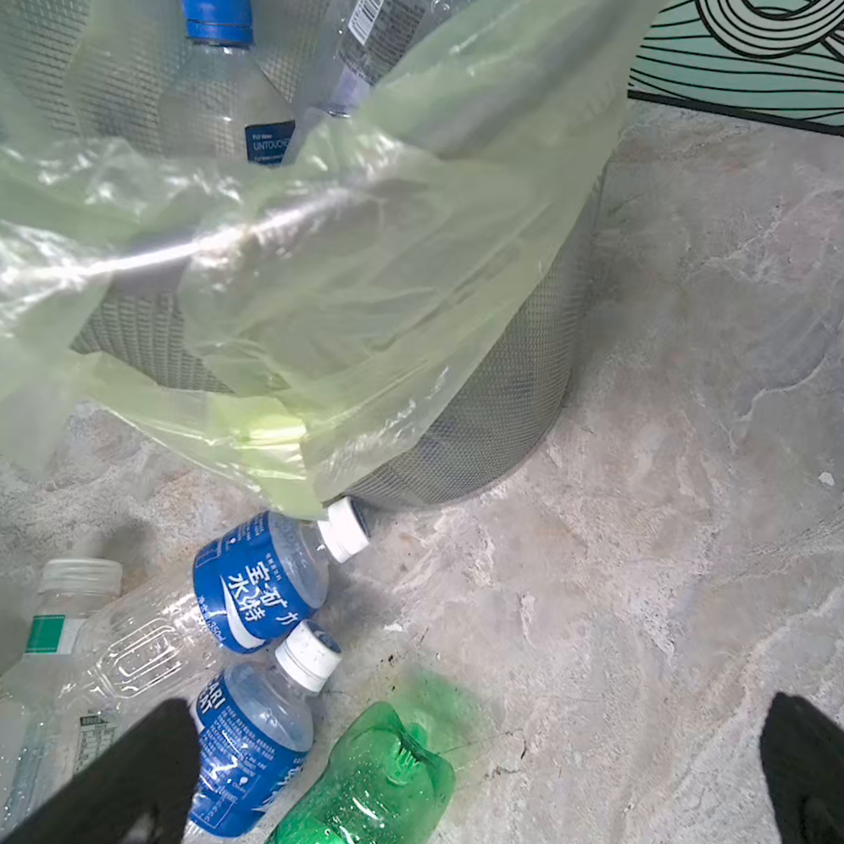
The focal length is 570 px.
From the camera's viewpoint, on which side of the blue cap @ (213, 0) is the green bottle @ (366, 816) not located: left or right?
Left.
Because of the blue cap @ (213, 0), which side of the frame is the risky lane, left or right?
Left.
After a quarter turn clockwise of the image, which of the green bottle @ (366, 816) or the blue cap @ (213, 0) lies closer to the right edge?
The blue cap.
